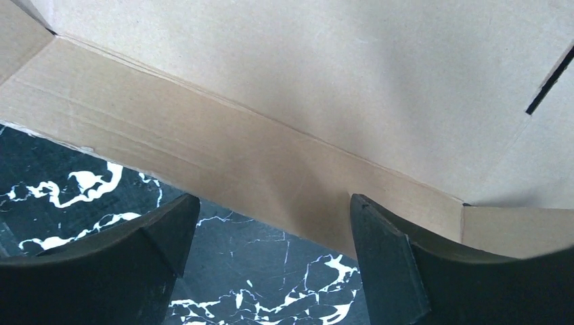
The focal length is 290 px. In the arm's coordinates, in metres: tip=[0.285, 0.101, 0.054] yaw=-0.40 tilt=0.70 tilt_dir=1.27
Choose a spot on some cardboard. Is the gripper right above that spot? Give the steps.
Cardboard: pixel (269, 101)
Spot straight below the gripper: (273, 195)
Gap right in the picture ≈ -0.004 m
Gap up in the picture ≈ 0.050 m
Picture right, in the arm's axes = (cos(yaw), sin(yaw)) = (cos(-0.40), sin(-0.40)) = (0.921, -0.389)
Picture up, in the arm's axes = (-sin(yaw), cos(yaw)) = (0.389, 0.921)
Move = gap right × picture right + gap up × picture up = -0.004 × (0.921, -0.389) + 0.050 × (0.389, 0.921) = (0.016, 0.048) m
Target = tip + move = (0.285, 0.101) + (0.016, 0.048) = (0.301, 0.149) m
Distance to move = √(0.016² + 0.048²) = 0.051 m
Lined up (within 0.02 m)? 0.051 ≥ 0.02, so no
